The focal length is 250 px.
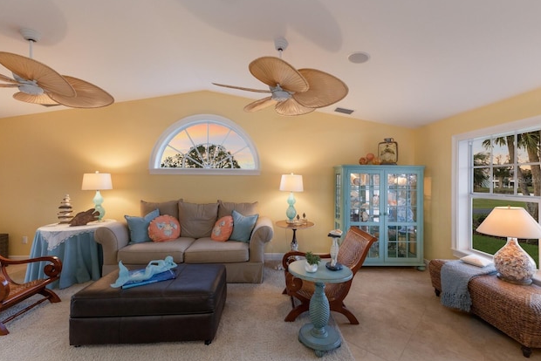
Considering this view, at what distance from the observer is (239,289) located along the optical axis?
3039 mm

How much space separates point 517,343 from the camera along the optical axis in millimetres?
2036

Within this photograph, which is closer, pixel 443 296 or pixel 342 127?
pixel 443 296

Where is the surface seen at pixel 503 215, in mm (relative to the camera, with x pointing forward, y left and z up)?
(2274, -2111, -319)

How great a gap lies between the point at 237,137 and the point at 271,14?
2.48m

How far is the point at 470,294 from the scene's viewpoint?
7.70 ft

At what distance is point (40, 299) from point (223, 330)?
2.13 m

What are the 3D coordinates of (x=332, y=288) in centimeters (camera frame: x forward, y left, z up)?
(240, -59, -102)

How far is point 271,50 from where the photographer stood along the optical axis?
2.53 m

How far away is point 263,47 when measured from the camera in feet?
8.21

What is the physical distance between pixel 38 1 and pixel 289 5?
1838 millimetres

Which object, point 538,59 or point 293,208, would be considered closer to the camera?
point 538,59

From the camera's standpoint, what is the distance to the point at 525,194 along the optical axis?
260 cm

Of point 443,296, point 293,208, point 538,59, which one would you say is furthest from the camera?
point 293,208

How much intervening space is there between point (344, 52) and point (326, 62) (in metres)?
0.24

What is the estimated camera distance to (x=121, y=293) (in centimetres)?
201

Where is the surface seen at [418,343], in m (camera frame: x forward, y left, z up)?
(2.07, -1.21, -1.33)

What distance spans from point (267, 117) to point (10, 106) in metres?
3.71

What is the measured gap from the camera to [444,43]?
1982 mm

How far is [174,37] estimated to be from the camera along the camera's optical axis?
254 cm

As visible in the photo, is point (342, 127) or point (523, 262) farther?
point (342, 127)

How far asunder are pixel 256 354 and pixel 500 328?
2007 mm

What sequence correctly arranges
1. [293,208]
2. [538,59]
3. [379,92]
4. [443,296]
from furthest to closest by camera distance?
[293,208]
[379,92]
[443,296]
[538,59]
